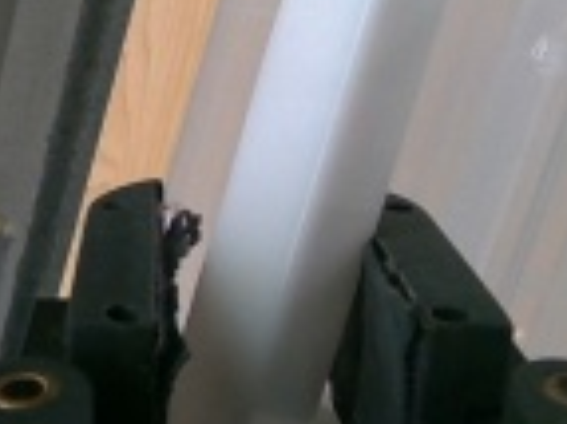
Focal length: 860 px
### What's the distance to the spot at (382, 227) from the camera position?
~9.7 cm

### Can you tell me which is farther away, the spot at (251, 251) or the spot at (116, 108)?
the spot at (116, 108)

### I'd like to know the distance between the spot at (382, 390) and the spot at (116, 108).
~41.3 cm

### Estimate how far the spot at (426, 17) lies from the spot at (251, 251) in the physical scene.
~3.0 cm

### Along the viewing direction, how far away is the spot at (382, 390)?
~8.7 cm

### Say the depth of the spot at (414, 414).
~8.1 cm

